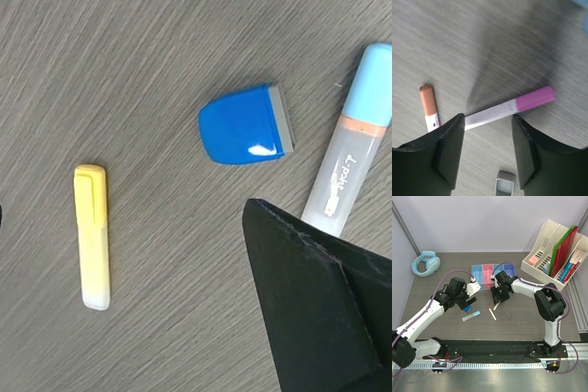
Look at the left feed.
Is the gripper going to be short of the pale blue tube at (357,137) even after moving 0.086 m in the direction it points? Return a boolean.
false
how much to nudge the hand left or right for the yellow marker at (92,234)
left 0.028 m
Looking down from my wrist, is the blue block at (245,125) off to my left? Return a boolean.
false
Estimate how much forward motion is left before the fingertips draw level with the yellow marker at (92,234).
about 0.072 m
